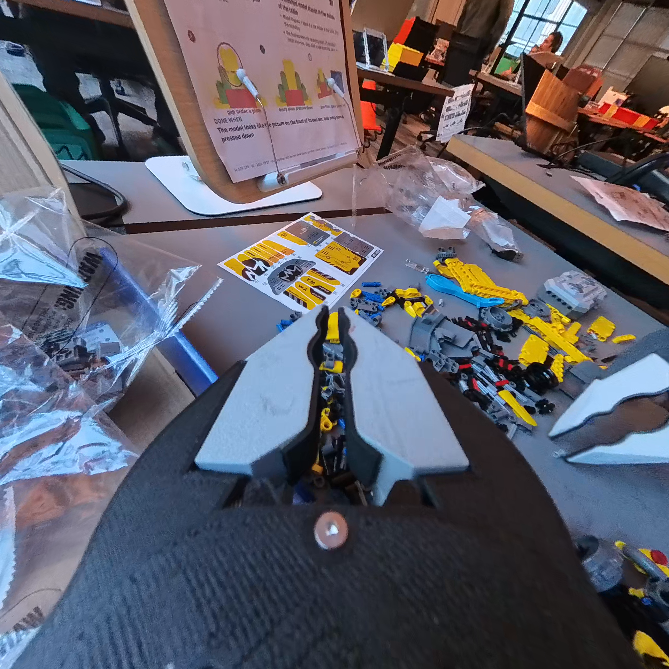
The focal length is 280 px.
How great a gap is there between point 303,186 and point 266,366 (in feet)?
1.514

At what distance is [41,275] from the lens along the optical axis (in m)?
0.140

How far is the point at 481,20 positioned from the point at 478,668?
4607mm

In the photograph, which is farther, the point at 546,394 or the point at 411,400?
the point at 546,394

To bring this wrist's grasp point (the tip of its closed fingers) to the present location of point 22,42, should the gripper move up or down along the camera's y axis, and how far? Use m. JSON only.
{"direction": "up", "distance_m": 0.985}

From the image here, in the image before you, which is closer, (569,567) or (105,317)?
(569,567)

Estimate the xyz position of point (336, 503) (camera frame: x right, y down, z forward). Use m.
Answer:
(0.001, 0.109, 0.181)

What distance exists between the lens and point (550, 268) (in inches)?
19.96

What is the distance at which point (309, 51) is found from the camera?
33.4cm

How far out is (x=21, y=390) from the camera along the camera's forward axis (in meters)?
0.129

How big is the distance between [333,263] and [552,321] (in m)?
0.307

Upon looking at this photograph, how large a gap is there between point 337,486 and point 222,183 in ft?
0.909

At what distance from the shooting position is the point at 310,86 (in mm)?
342

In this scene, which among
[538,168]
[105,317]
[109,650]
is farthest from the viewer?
[538,168]

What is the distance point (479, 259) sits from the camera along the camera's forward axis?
46.3 centimetres

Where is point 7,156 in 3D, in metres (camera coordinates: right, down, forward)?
(-0.221, -0.121, 0.190)

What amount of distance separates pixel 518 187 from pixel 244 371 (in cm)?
71.5

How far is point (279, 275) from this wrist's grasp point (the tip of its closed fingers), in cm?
18.5

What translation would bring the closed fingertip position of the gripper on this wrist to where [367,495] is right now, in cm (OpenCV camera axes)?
(2.3, 12.4, 3.8)

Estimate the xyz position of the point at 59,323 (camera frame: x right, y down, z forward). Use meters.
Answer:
(-0.147, -0.006, 0.150)

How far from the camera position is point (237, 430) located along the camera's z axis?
0.072 meters

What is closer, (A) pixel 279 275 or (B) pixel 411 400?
(B) pixel 411 400

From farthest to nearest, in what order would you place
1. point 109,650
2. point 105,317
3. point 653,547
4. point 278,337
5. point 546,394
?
point 546,394 > point 653,547 > point 105,317 > point 278,337 > point 109,650

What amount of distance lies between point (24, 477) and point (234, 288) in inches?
7.88

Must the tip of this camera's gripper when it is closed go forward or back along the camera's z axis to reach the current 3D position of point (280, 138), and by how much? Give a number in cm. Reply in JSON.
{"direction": "forward", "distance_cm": 15.7}

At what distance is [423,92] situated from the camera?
187.3 centimetres

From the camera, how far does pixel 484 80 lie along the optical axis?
8.730 feet
